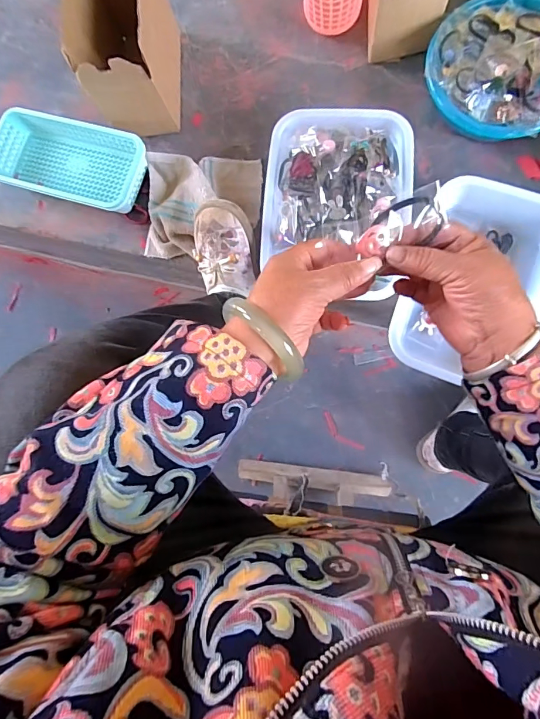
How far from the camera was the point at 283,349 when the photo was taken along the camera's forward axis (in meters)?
0.28

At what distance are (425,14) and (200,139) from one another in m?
0.40

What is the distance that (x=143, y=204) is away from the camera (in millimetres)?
696

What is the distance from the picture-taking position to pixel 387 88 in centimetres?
68.3

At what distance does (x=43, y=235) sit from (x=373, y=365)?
0.66 m

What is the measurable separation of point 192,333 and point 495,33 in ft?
2.18

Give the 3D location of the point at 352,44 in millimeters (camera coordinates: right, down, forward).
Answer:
(143, -545, 697)

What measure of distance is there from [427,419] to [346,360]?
0.19m

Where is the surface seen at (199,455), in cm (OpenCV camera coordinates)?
(-4.6, 6.1, 27.6)

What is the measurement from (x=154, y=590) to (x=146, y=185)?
2.081 ft

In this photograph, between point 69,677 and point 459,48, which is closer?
point 69,677

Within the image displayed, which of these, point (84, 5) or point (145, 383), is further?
point (84, 5)

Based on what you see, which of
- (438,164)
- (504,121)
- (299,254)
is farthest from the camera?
(438,164)

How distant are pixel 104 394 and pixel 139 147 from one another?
538 millimetres

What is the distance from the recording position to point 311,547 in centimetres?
28.2

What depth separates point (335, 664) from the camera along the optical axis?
167mm

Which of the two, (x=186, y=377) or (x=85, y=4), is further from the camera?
(x=85, y=4)

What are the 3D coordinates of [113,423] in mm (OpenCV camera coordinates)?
(-97, 40, 264)

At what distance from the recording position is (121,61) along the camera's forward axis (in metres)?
0.55

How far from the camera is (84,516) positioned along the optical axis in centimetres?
25.5

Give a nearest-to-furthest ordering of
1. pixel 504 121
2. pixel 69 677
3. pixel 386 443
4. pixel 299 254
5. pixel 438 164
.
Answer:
1. pixel 69 677
2. pixel 299 254
3. pixel 504 121
4. pixel 438 164
5. pixel 386 443

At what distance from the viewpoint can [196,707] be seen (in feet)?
0.64

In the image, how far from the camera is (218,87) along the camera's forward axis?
713 mm
